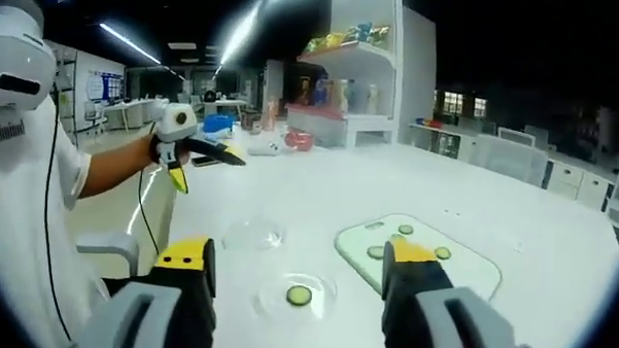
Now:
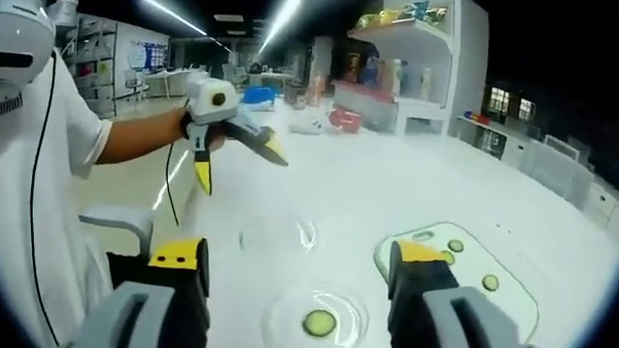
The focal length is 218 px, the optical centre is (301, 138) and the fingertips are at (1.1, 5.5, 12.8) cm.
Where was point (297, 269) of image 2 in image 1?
[272, 259]
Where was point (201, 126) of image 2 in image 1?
[169, 143]
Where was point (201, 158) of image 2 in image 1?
[174, 166]
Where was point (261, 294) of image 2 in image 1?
[247, 281]
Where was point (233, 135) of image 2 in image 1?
[196, 150]
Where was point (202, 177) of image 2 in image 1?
[178, 180]
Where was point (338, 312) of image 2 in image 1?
[310, 285]
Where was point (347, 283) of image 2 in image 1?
[315, 265]
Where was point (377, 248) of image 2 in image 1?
[336, 237]
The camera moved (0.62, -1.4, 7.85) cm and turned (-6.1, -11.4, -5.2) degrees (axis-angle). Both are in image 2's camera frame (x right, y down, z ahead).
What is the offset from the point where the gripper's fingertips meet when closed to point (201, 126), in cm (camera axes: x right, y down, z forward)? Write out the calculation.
In image 1: (169, 143)
Lens distortion: too large to triangulate
Estimated depth ≈ 31.9 cm
Right of the camera ≈ -15.9 cm
Down from the camera ≈ -1.9 cm
Offset = (right, down, depth) - fingertips = (-15.9, -1.9, 31.9) - (1.1, 5.5, 12.8) = (-17.0, -7.4, 19.1) cm
Between the fingers? no
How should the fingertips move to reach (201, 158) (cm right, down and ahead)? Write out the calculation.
In image 1: (174, 166)
Lens distortion: too large to triangulate
Estimated depth ≈ 27.3 cm
Right of the camera ≈ -13.6 cm
Down from the camera ≈ 2.7 cm
Offset = (right, down, depth) - fingertips = (-13.6, 2.7, 27.3) - (1.1, 5.5, 12.8) = (-14.7, -2.8, 14.5) cm
Between the fingers? no
